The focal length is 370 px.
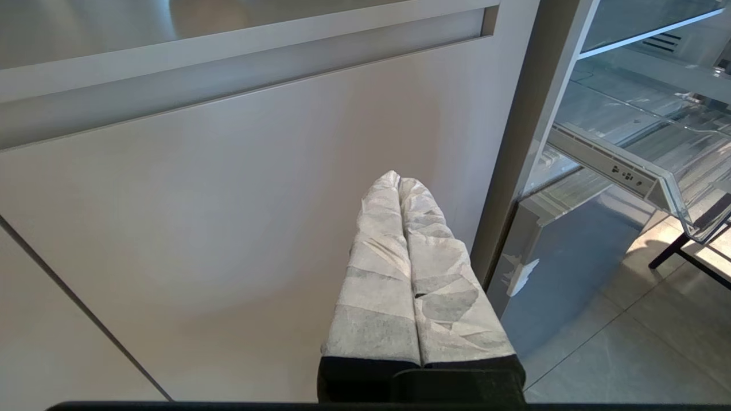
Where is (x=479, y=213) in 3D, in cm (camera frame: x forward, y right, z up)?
(61.1, 18.3, -1.2)

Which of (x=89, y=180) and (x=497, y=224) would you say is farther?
(x=497, y=224)

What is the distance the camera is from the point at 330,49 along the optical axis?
1.021 ft

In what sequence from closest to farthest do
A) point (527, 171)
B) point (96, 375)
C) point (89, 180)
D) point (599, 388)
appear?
1. point (89, 180)
2. point (96, 375)
3. point (527, 171)
4. point (599, 388)

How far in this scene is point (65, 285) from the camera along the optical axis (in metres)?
0.302

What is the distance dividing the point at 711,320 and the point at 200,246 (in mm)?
1625

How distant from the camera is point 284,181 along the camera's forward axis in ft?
1.168

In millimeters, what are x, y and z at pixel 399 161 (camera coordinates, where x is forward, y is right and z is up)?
(425, 37, 50)

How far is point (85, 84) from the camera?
0.227m

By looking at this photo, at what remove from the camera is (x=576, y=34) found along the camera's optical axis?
1.449 ft

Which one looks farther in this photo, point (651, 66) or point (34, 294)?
point (651, 66)

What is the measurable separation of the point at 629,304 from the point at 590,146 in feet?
3.464

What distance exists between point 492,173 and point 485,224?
10.5cm

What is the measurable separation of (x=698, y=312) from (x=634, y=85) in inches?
38.55

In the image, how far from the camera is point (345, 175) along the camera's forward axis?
15.50 inches

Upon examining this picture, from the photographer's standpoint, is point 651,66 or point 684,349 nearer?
point 651,66

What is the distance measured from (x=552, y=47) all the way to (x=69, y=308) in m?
0.556

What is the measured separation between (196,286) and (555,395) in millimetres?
1102

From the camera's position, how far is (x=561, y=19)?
0.427 m

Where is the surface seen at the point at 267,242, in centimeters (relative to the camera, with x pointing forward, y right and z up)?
(39.2, -10.2, -3.8)

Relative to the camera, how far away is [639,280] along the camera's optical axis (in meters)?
1.370

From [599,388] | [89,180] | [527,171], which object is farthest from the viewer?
[599,388]

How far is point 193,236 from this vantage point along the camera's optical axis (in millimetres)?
339
